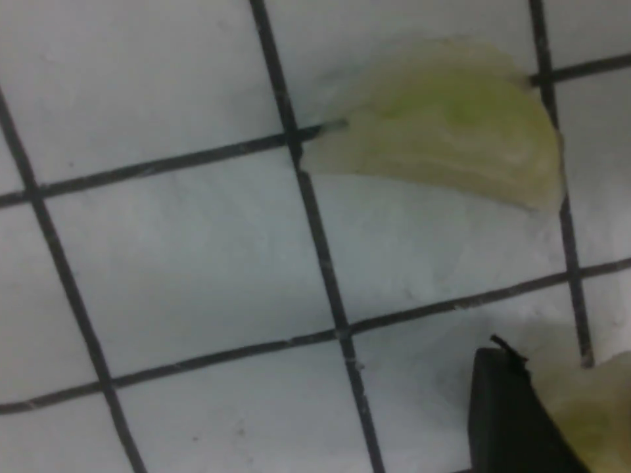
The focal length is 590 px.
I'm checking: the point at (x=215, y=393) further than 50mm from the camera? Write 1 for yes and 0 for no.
1
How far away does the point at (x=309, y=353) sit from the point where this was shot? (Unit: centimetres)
Its depth is about 12.4cm.
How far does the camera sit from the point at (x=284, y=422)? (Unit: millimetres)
It's about 127mm away.
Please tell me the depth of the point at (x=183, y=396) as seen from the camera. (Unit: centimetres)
I'd say 12.5cm.
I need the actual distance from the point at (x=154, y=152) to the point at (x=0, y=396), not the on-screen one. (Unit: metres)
Somewhere around 0.059m.
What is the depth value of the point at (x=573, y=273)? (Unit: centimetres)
It's about 12.0cm away.
